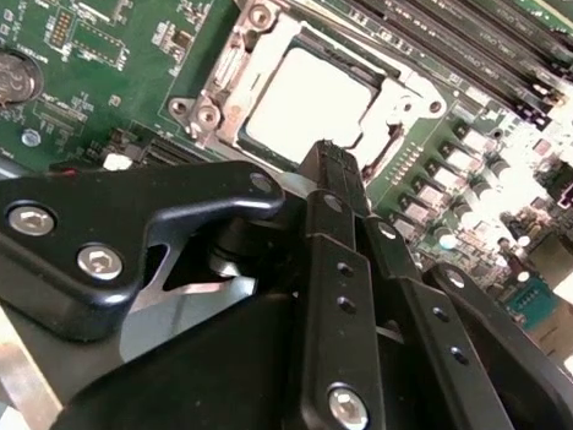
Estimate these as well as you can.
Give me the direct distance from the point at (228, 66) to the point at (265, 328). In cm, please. 13.7 cm
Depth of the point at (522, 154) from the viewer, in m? Looks like 0.217 m.
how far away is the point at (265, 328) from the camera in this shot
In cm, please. Around 8.1 cm.
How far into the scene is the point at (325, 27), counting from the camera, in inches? The camera is 7.4 in from the point at (325, 27).
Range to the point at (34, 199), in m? Looks like 0.078 m.
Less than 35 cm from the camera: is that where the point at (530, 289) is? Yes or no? Yes
